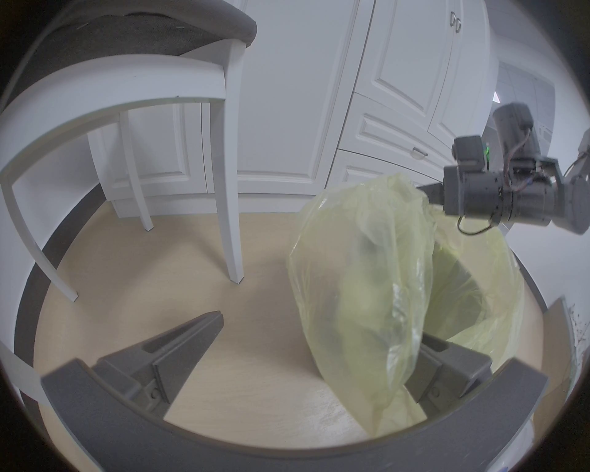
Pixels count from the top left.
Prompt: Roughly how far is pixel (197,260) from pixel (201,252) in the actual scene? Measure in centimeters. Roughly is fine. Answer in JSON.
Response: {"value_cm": 3}

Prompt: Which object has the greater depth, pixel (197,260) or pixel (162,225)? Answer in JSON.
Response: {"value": "pixel (162,225)"}

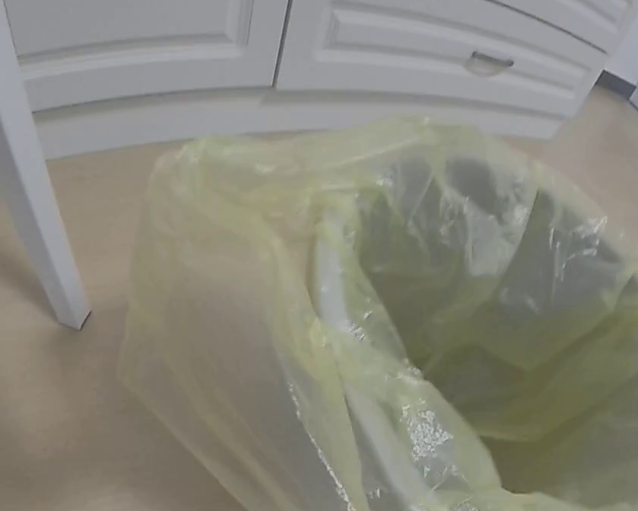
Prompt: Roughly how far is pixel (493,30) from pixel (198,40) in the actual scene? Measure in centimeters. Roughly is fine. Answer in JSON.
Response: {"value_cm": 49}

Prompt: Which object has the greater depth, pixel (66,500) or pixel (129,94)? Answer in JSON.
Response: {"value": "pixel (129,94)"}

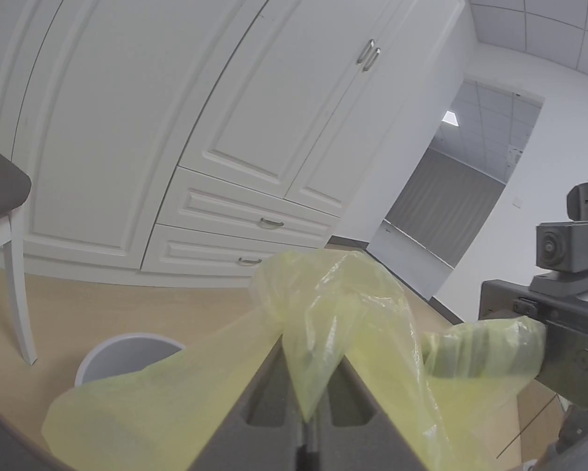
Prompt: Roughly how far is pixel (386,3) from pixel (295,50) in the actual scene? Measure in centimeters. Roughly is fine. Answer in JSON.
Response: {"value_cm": 43}

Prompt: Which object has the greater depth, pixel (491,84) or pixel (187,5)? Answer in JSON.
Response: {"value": "pixel (491,84)"}

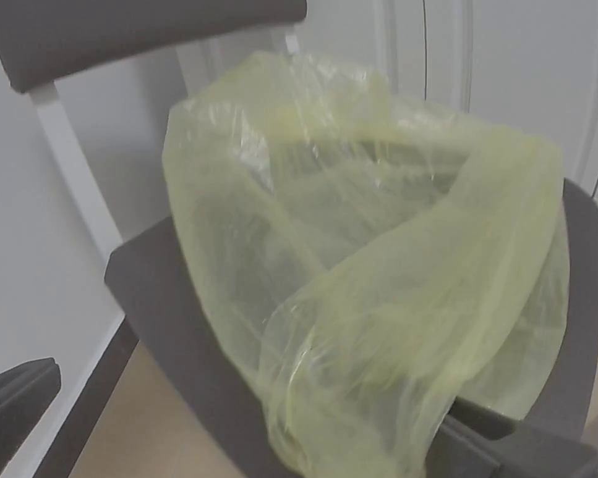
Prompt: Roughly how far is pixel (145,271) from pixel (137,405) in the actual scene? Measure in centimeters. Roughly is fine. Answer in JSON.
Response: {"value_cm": 49}

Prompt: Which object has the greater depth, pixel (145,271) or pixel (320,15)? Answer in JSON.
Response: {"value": "pixel (320,15)"}

